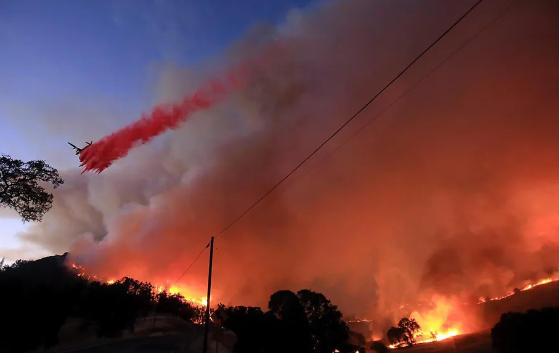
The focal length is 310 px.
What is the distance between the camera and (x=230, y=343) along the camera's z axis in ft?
257

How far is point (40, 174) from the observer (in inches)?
1179

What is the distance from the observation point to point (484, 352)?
79019 millimetres

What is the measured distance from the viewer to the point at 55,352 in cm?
3129

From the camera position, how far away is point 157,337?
72.5 metres

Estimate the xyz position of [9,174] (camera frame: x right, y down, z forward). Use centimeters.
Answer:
(-2525, -14, 2833)

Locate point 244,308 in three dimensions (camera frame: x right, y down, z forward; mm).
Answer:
(-4218, 15690, 36672)

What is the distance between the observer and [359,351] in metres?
30.8

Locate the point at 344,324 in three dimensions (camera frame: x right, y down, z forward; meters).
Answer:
(6.35, 14.57, 30.51)

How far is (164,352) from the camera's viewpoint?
37.5 metres

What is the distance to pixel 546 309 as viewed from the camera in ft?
173

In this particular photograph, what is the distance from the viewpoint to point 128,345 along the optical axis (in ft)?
147
